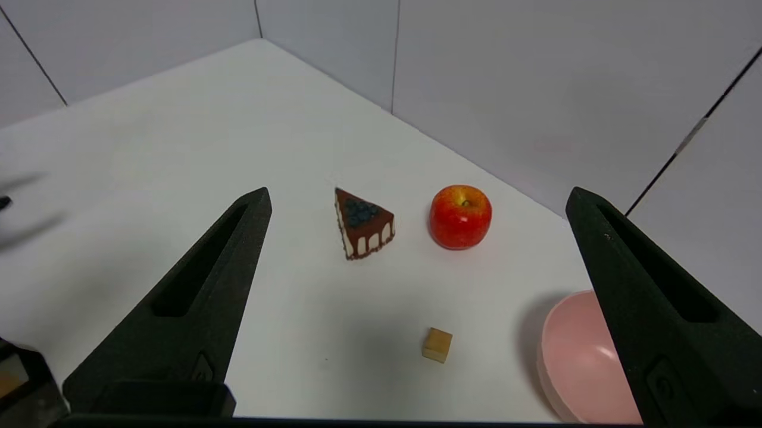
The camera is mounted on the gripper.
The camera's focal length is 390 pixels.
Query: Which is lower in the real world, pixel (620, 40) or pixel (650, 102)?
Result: Pixel (650, 102).
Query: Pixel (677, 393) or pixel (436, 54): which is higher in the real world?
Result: Pixel (677, 393).
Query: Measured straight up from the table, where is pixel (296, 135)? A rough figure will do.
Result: ~0 cm.
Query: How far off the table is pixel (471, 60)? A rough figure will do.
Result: ~15 cm.
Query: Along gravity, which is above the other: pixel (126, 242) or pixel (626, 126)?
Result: Pixel (626, 126).
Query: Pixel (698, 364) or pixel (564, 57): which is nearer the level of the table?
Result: Pixel (564, 57).
